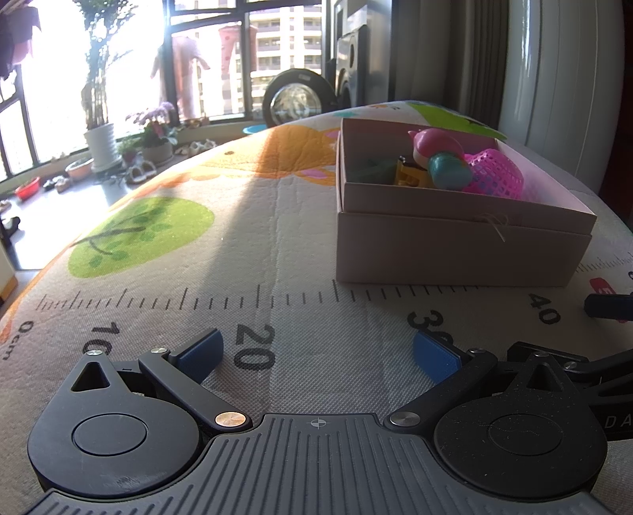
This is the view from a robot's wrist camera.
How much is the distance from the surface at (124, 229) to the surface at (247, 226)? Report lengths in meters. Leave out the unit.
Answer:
0.12
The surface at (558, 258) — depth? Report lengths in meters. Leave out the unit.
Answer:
0.16
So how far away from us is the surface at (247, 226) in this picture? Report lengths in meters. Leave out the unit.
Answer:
0.23
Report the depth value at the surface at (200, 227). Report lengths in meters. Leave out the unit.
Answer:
0.23
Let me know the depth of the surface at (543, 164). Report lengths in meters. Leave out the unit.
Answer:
0.33
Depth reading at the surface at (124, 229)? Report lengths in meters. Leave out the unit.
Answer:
0.23
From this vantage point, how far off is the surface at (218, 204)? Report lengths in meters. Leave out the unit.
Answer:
0.26
